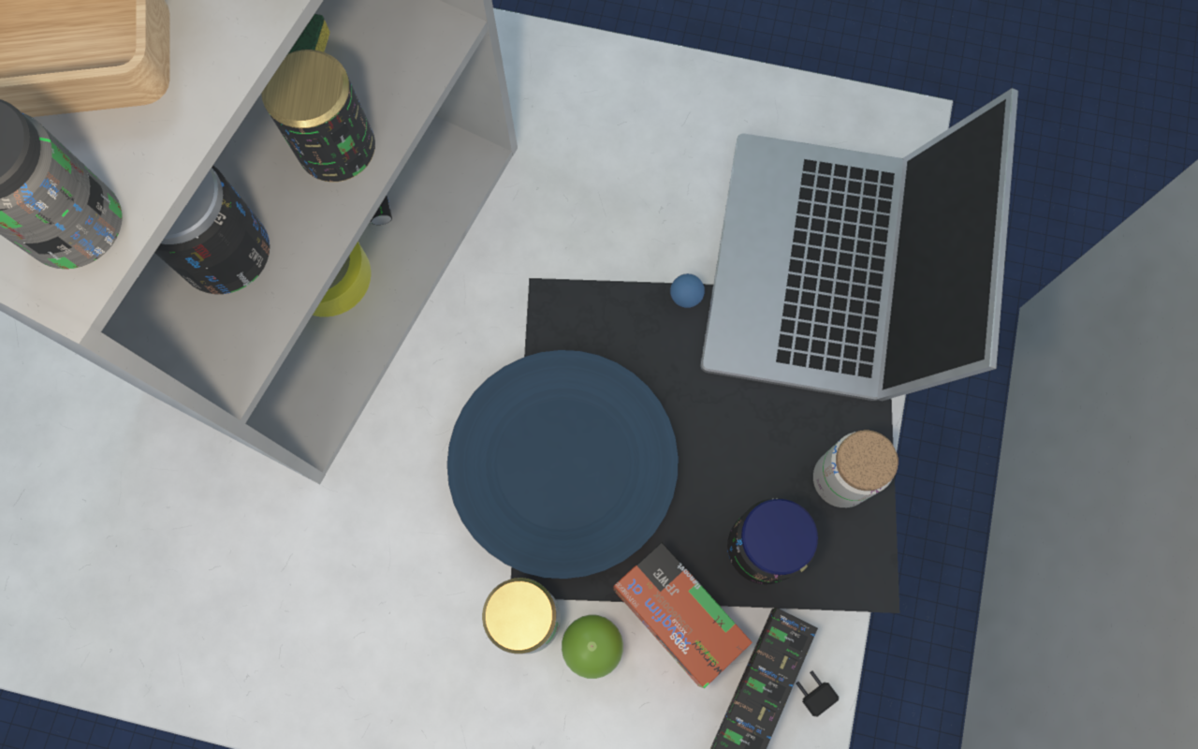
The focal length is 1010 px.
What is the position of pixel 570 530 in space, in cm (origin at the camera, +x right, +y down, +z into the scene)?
(-3.2, 17.4, 113.4)

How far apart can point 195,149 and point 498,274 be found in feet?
1.895

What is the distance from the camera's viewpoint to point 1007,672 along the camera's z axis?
1538mm

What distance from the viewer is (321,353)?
1185mm

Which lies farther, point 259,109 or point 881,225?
point 881,225

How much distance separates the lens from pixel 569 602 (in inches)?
44.10

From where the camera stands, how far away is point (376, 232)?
122.4 cm

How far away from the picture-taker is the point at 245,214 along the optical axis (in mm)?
865

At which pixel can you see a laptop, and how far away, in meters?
(864, 261), 1.207 meters

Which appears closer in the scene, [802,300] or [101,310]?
[101,310]

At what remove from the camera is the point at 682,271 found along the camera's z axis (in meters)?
1.222

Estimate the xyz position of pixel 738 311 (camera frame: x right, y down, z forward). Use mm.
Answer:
(165, -74, 1193)

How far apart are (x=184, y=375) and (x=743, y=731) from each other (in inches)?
25.64

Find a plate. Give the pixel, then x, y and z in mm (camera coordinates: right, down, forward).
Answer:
[562,463], at (-42, 102, 1154)

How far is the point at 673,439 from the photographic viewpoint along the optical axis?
114.6 cm

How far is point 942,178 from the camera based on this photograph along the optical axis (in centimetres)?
114.9

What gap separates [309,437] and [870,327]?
0.661m

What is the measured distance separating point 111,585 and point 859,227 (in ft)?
3.128

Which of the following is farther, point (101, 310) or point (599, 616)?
point (599, 616)
